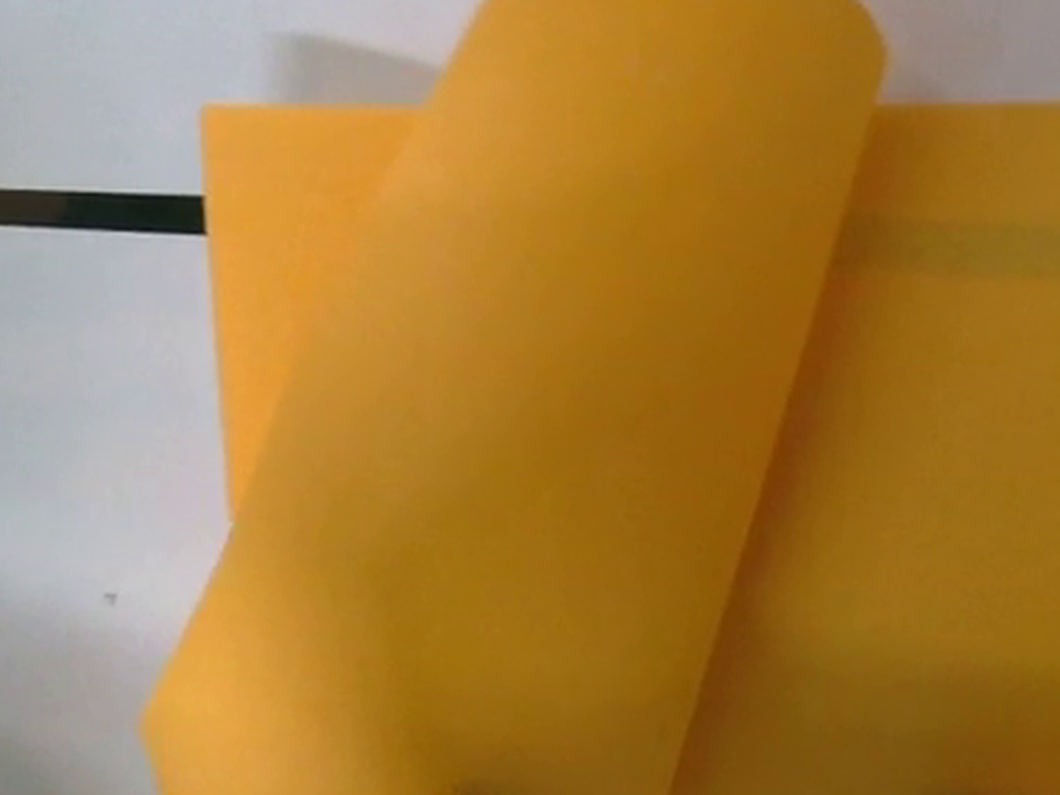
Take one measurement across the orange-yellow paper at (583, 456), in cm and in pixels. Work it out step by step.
Actual span ≈ 3.9 cm
Edge pixels: (294, 364), (751, 510)
Span in the image = √((751 - 294)² + (510 - 364)²) = 480 px
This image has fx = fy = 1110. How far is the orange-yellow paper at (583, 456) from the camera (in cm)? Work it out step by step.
Depth = focal length × actual span / span in the image = 1110 × 3.9 / 480 = 9.0 cm
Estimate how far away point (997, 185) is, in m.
0.083
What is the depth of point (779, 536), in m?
0.093
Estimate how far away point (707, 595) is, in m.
0.087
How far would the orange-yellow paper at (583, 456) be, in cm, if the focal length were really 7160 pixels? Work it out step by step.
Depth = focal length × actual span / span in the image = 7160 × 3.9 / 480 = 58.2 cm
